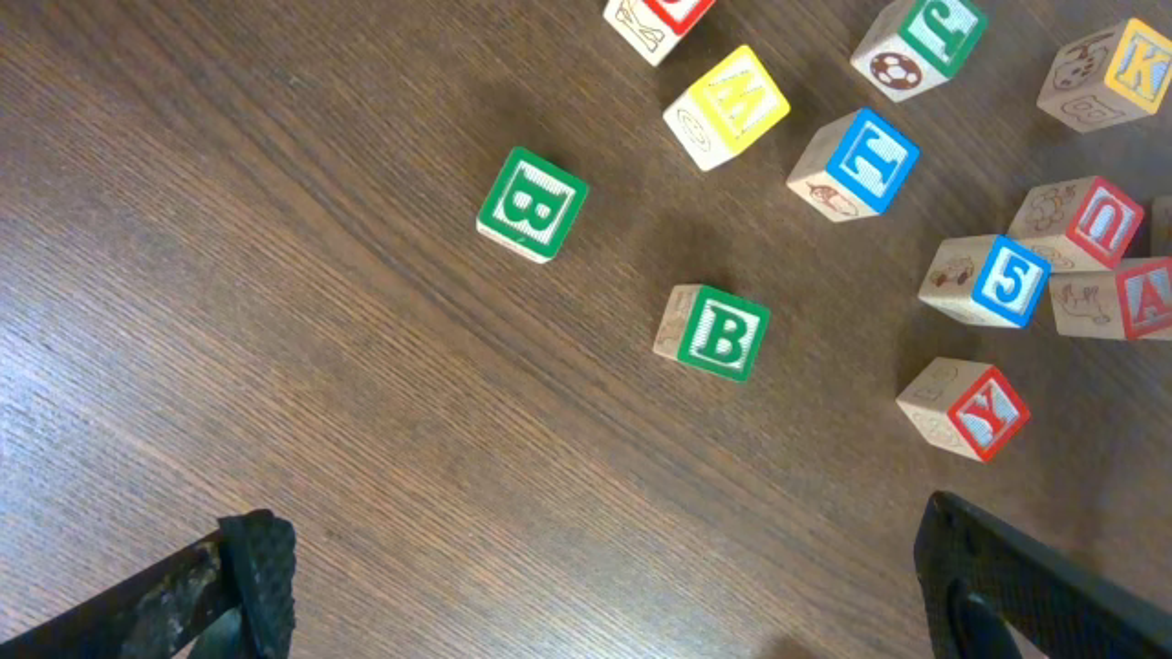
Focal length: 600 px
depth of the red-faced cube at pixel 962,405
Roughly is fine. 24 cm
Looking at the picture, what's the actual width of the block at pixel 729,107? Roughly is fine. 4 cm
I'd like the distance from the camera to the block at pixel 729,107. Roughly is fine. 22 cm
